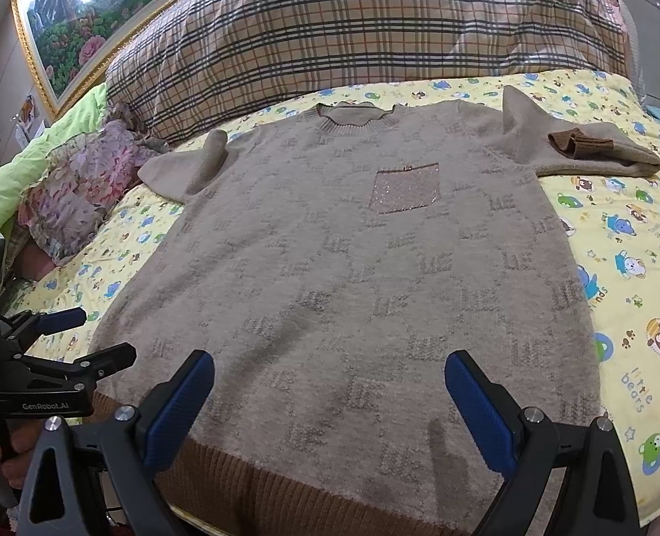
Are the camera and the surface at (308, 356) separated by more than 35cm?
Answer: no
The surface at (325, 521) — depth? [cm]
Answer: 11.6
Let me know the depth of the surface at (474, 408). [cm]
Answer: 8.0
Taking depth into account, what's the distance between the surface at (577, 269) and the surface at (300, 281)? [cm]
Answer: 22.0
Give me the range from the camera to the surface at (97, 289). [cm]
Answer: 35.2
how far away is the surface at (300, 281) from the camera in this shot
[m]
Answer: 0.252
